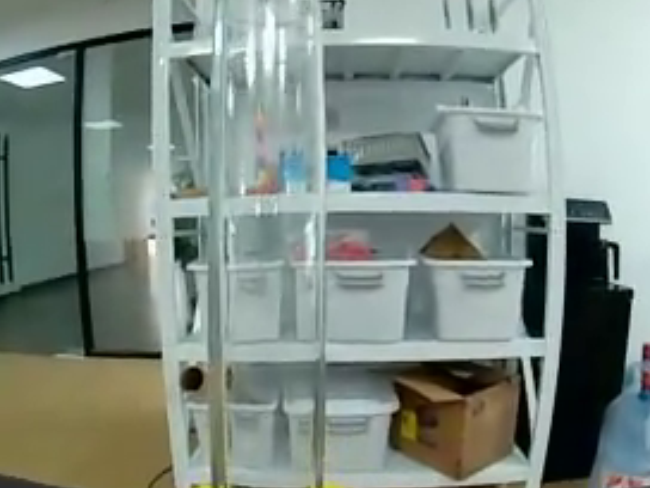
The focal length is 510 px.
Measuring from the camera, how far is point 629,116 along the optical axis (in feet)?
5.758

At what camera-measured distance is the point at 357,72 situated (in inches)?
68.38

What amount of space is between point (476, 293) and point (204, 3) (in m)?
1.506

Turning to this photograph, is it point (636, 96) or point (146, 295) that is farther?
point (146, 295)

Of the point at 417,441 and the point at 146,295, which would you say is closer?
the point at 417,441

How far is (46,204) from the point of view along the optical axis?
3.112 meters

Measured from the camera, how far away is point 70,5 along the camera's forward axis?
9.621ft

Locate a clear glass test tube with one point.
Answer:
[271, 135]

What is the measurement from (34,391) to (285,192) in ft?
9.911

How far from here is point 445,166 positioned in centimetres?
149.4

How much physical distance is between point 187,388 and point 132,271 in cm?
197.1

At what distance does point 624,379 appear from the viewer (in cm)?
152.3

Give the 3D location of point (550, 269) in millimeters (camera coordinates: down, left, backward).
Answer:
(57, -649, -1352)

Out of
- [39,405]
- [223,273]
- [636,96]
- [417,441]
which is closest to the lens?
[223,273]

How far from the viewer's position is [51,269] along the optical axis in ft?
10.333

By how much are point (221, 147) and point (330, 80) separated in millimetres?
1826

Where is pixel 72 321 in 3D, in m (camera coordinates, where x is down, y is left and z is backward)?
(0.509, 1.746, -3.176)

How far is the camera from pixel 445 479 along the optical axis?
137.2cm
